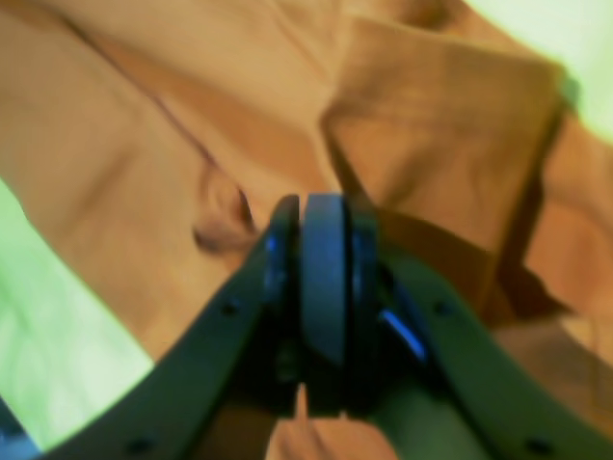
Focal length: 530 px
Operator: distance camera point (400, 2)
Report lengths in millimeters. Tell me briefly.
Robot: From the viewpoint of this photo, point (400, 2) is 175 millimeters away.
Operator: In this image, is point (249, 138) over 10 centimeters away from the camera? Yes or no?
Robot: yes
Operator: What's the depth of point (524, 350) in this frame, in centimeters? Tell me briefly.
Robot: Point (524, 350) appears at a camera distance of 13.8 centimeters.
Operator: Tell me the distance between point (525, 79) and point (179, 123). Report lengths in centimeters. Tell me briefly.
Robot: The direct distance between point (525, 79) and point (179, 123) works out to 12.8 centimeters.
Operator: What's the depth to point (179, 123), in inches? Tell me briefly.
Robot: In camera coordinates, point (179, 123) has a depth of 8.3 inches.
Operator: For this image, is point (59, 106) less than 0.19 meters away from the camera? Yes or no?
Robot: no
